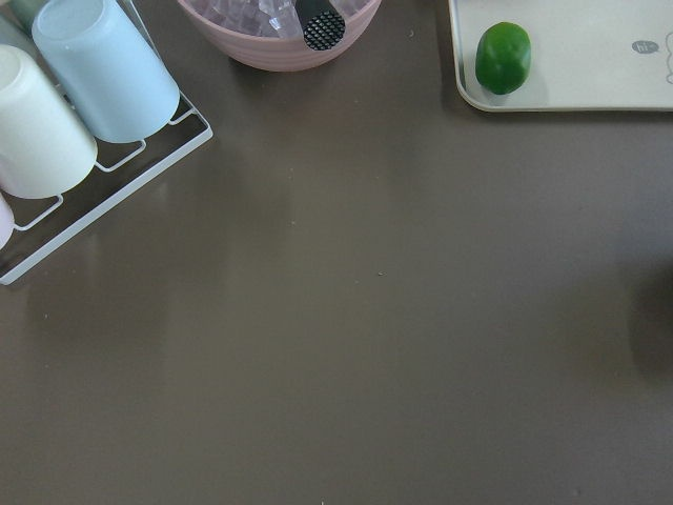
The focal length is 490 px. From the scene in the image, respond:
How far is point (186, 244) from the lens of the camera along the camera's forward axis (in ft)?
1.421

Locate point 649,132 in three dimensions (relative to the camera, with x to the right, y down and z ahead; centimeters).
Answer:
(30.4, -12.0, 47.4)

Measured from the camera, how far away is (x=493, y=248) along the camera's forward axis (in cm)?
43.8

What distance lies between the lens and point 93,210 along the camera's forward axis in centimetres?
43.0

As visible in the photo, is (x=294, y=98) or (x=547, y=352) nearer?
(x=547, y=352)

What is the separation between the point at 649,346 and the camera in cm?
41.7

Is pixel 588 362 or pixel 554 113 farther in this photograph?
pixel 554 113

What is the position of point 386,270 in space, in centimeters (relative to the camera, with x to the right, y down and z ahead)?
(4.4, 1.4, 43.1)

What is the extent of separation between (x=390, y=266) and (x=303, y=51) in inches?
7.60

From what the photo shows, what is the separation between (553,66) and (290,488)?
1.515ft

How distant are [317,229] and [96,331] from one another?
0.206 m

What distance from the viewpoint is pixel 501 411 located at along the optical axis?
0.400 m

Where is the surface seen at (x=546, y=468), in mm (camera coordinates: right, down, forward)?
(167, 170, 389)

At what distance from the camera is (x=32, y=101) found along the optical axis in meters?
0.306

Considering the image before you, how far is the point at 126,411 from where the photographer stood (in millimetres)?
394

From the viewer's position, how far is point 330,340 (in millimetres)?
413

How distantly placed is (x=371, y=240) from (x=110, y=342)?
9.37 inches

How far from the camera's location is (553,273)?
43.3 centimetres

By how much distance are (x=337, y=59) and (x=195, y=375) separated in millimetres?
327

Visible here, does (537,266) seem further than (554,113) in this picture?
No
